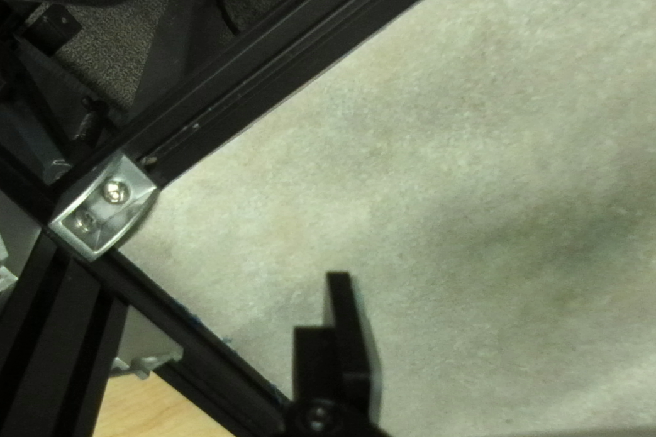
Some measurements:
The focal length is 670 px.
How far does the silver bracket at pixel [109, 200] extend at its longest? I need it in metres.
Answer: It's 0.034 m long.
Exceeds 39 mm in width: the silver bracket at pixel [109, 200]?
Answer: No
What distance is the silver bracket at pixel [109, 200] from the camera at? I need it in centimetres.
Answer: 22.6 cm from the camera.
